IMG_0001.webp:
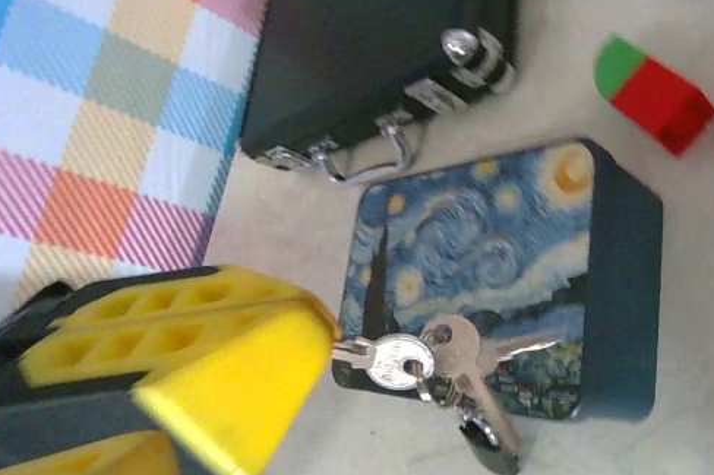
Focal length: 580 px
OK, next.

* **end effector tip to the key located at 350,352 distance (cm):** 5.0
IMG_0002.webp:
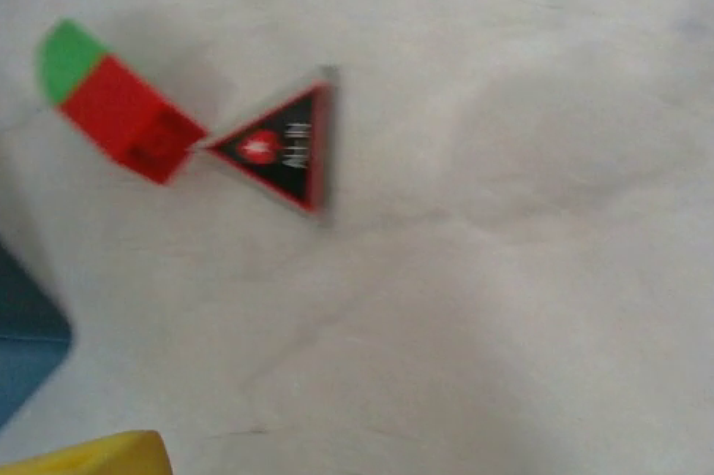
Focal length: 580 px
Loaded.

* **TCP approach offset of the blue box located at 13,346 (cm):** 10.2
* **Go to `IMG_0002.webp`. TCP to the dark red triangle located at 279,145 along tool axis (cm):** 16.5
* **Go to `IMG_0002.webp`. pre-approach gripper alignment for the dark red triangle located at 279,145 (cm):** left 7.2; up 0.4
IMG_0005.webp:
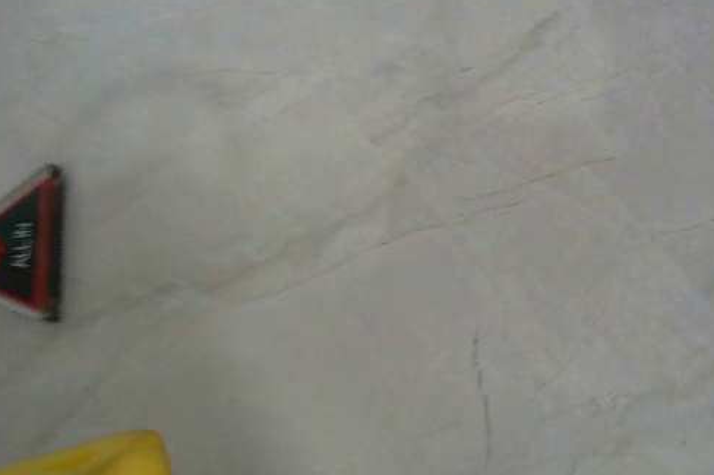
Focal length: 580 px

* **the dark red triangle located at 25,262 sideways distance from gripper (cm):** left 17.3
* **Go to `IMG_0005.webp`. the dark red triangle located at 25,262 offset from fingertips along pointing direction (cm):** 13.7
